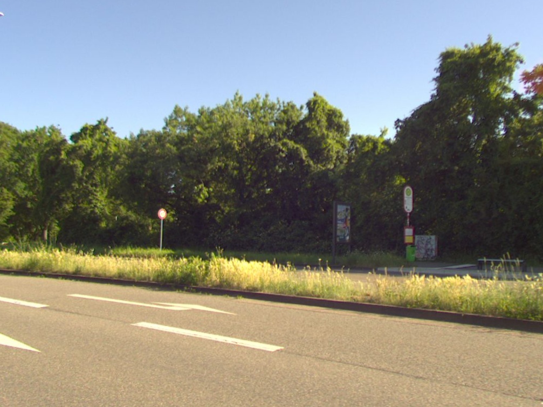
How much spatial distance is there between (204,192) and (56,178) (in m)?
18.1

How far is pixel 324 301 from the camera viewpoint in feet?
35.6

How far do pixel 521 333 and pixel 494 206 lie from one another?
20248 mm

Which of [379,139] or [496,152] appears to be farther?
[379,139]

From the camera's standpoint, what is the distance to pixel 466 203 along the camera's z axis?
2876cm

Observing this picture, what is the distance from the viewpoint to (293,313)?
34.7ft

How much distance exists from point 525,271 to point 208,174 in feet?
70.5

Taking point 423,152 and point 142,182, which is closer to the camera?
point 423,152

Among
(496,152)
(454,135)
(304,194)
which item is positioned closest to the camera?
(496,152)

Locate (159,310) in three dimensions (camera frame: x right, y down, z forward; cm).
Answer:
(-246, 231, 1184)

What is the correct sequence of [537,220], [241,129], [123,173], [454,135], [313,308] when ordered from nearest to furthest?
[313,308] → [537,220] → [454,135] → [241,129] → [123,173]

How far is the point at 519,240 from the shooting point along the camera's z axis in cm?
2627

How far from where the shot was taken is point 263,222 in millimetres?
40010

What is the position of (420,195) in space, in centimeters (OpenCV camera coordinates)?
(840, -42, 3034)

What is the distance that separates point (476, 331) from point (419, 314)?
1147mm

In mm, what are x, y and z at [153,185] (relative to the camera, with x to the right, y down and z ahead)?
(-8788, -1265, 40296)

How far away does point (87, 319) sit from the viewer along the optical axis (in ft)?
34.6

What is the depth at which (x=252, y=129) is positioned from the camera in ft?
135

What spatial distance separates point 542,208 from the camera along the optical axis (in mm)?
25455

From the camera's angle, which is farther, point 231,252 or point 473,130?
point 231,252

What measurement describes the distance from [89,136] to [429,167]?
112 feet

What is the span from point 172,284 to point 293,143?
27.4m

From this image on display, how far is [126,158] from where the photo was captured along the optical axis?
165ft
